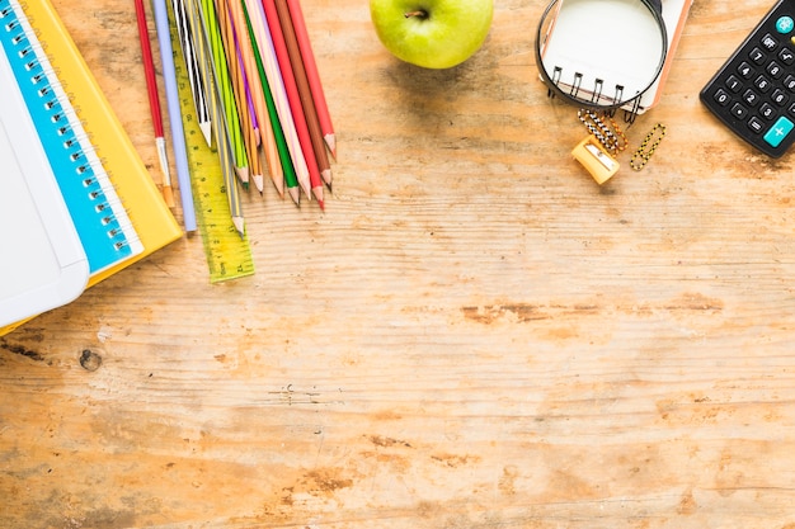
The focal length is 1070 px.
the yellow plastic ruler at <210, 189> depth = 0.64 meters.
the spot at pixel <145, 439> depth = 0.64 meters.
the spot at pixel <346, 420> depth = 0.64 meters.
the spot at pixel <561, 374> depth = 0.64 meters.
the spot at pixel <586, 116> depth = 0.63 meters.
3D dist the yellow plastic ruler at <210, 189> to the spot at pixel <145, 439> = 0.16 meters.
